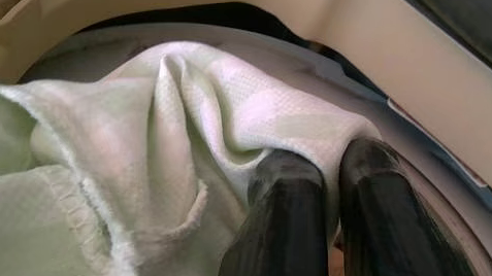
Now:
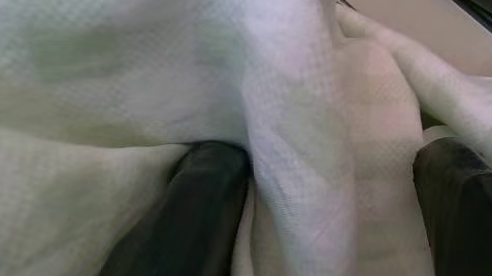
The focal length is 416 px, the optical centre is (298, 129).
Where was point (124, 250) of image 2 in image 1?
on the gripper
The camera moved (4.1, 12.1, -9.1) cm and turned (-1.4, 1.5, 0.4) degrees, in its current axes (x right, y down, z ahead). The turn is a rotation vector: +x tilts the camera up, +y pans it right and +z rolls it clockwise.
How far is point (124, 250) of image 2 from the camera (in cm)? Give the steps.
Same point in image 1: it moves with the camera, so can't triangulate
Estimated depth ≈ 5.7 cm
